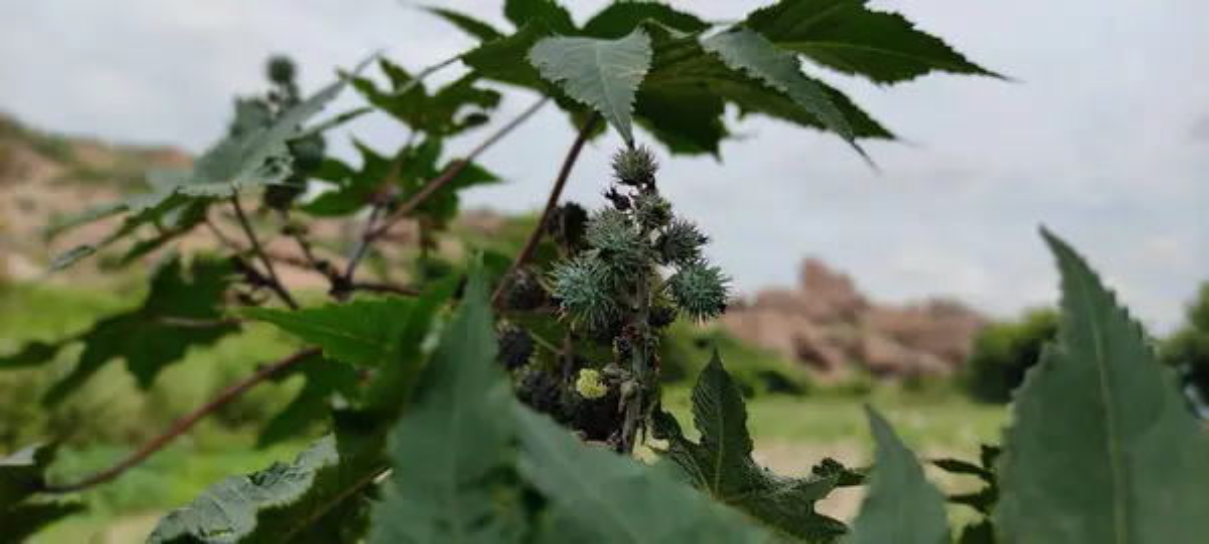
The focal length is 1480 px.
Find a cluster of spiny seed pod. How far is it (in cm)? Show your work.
Position in the image: (613, 301)
Opposite edges: (577, 426), (653, 156)
Size in pixels = √((653 − 577)² + (426 − 156)²) = 280 px
Physical size ≈ 8.4 cm
Depth = focal length × physical size ÷ size in pixels = 1480 × 8.4 ÷ 280 = 44.4 cm
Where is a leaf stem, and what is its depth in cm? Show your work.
Position in the image: (182, 426)
Opposite edges: (43, 492), (315, 347)
Size in pixels = √((315 − 43)² + (492 − 347)²) = 308 px
Physical size ≈ 14.0 cm
Depth = focal length × physical size ÷ size in pixels = 1480 × 14.0 ÷ 308 = 67.3 cm
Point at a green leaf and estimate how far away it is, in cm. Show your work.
Position in the image: (212, 174)
Opposite edges: (51, 266), (365, 65)
Size in pixels = √((365 − 51)² + (266 − 65)²) = 373 px
Physical size ≈ 15.9 cm
Depth = focal length × physical size ÷ size in pixels = 1480 × 15.9 ÷ 373 = 63.1 cm
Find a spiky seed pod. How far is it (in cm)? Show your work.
Position in the image: (583, 293)
Opposite edges: (567, 262), (601, 327)
Size in pixels = √((601 − 567)² + (327 − 262)²) = 73 px
Physical size ≈ 2.2 cm
Depth = focal length × physical size ÷ size in pixels = 1480 × 2.2 ÷ 73 = 44.6 cm
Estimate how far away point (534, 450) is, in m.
0.333
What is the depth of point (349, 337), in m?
0.418
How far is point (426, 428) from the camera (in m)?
0.339
